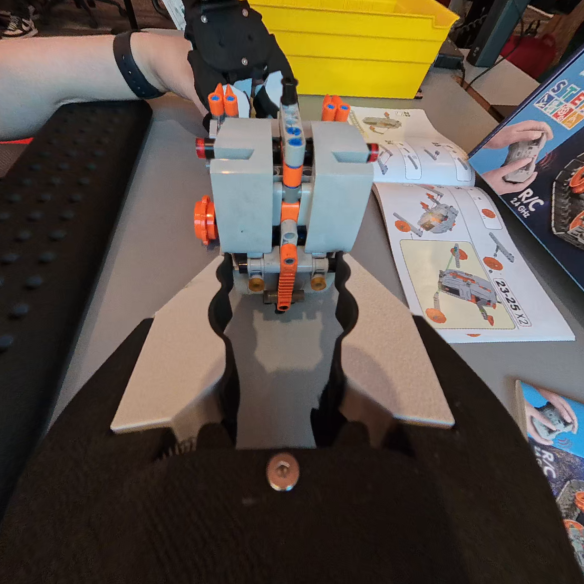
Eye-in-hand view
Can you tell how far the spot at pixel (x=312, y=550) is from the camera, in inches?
1.7 in
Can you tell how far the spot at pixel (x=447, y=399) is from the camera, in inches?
2.7 in
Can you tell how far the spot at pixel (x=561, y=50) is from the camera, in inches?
73.9 in
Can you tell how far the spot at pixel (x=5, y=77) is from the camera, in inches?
10.8 in
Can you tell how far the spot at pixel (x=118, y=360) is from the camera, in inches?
3.0 in
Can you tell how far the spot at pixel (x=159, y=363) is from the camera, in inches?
3.0 in
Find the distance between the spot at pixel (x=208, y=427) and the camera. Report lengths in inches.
2.4 in
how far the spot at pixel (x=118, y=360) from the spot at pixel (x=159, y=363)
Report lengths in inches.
0.5 in
